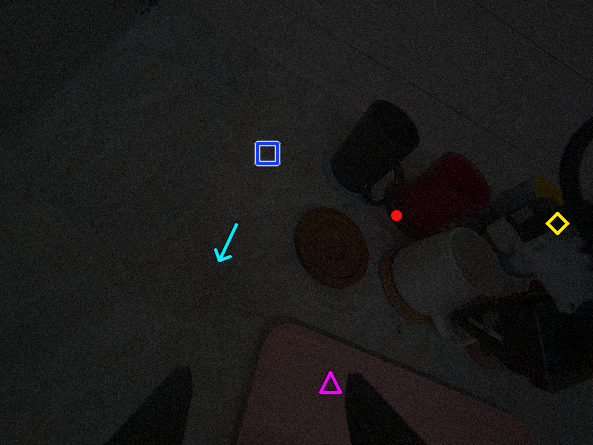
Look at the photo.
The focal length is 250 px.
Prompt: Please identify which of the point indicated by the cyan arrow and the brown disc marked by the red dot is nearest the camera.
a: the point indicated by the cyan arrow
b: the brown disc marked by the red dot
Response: a

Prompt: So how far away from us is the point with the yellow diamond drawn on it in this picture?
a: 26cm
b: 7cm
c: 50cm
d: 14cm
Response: a

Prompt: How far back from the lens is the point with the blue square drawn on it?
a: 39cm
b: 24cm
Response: a

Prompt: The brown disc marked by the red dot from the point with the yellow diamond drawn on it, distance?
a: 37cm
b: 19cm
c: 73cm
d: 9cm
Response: b

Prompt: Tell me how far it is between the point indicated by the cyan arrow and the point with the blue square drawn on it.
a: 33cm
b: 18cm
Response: b

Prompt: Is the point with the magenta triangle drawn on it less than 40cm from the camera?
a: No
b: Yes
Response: b

